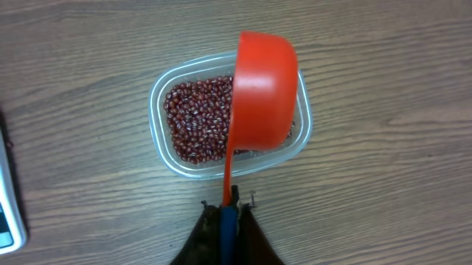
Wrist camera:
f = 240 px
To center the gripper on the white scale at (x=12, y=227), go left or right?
left

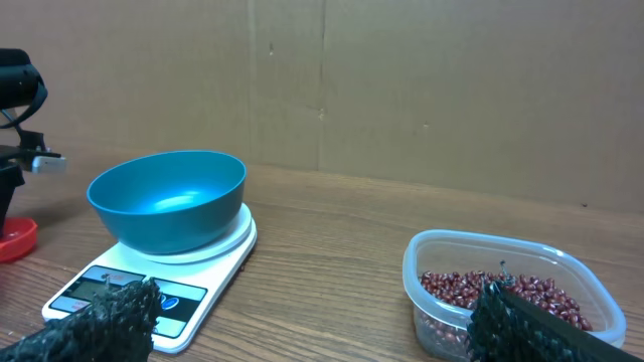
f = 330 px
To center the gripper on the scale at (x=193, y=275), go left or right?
left

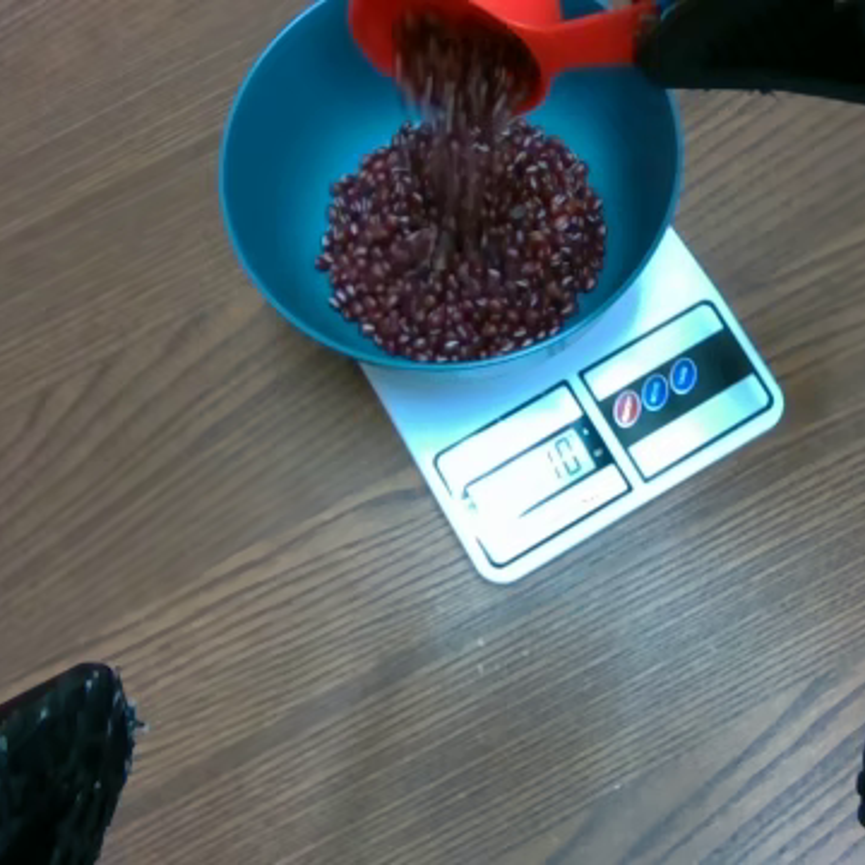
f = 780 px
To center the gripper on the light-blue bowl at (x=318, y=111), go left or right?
left

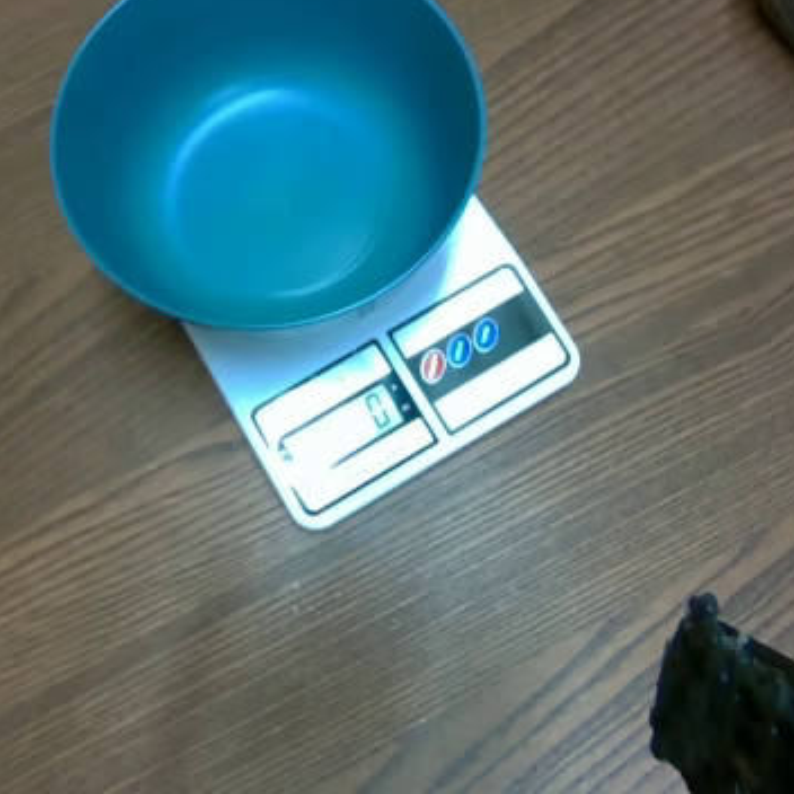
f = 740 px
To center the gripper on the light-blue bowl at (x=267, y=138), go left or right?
left

